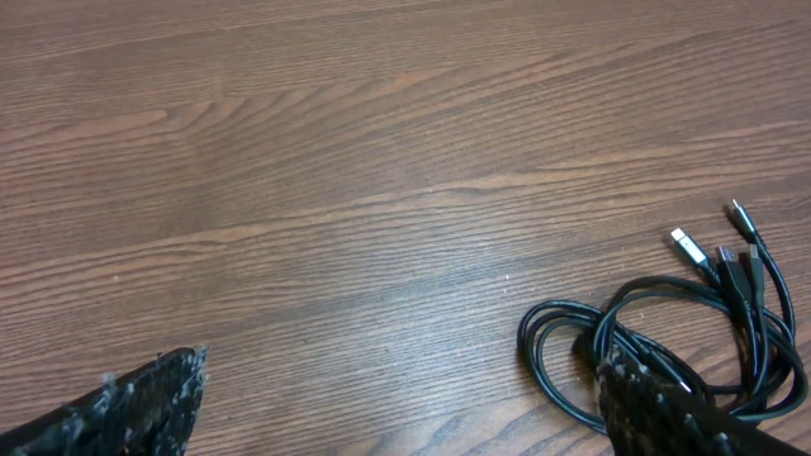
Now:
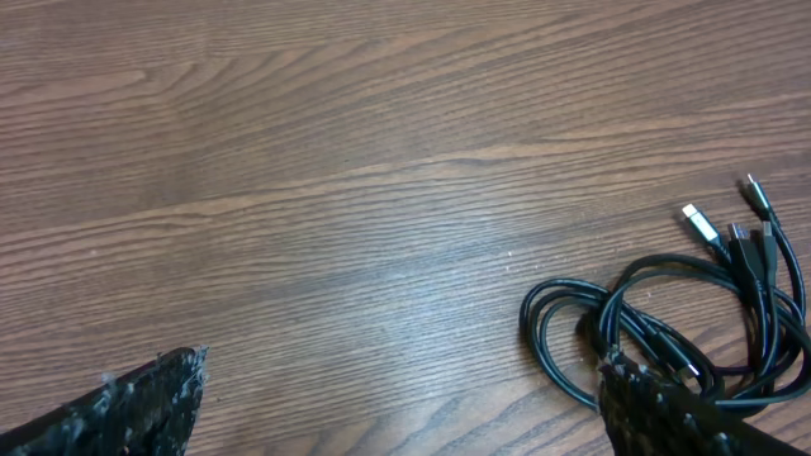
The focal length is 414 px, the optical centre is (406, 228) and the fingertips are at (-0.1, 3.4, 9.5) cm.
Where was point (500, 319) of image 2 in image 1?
[498, 340]
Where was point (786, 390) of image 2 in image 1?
[778, 406]
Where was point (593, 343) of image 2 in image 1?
[589, 362]
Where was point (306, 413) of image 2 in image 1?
[313, 431]
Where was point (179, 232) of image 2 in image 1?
[195, 258]
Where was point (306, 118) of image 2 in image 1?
[314, 151]
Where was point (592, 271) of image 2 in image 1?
[586, 293]
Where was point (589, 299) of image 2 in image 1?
[584, 320]
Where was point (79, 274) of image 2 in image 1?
[102, 298]
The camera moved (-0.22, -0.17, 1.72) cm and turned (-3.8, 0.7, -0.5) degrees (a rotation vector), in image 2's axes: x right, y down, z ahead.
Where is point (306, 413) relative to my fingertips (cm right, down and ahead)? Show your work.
Match in image 1: (313, 431)
Lens distortion: small
Without the rotation = (313, 431) rotated by (3.8, -0.7, 0.5) degrees = (309, 398)
Parallax in y = 398 - 413 = -15 px
Pixels from centre = 398 - 228 = 170 px
Depth = (focal length * move down - pixels from centre * move ahead) / parallax = (414 * (-0.17) - 170 * 1.72) / (-15) = (-70.38 - 292.4) / (-15) = -362.78 / (-15) = 24.2 cm
Right of the camera ~ -5.9 cm
Down from the camera ~ 10.9 cm
From the fingertips = (right, down, depth) - fingertips = (-5.9, 10.9, 24.2) - (-0.1, 3.4, 9.5) = (-5.8, 7.5, 14.7) cm
Between the fingers? no
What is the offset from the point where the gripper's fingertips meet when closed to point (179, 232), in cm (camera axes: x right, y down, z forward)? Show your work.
Match in image 1: (195, 258)
Lens distortion: small
Without the rotation = (195, 258) rotated by (3.8, -0.7, 0.5) degrees = (189, 229)
Parallax in x = 189 - 179 = 10 px
Pixels from centre = 189 - 406 = -217 px
Depth = (focal length * move right - pixels from centre * move ahead) / parallax = (414 * (-0.22) - (-217) * 1.72) / 10 = (-91.08 - (-373.24)) / 10 = 282.16 / 10 = 28.2 cm
Right of the camera ~ -15.7 cm
Down from the camera ~ 0.3 cm
From the fingertips = (right, down, depth) - fingertips = (-15.7, 0.3, 28.2) - (-0.1, 3.4, 9.5) = (-15.6, -3.1, 18.7) cm
Between the fingers? no
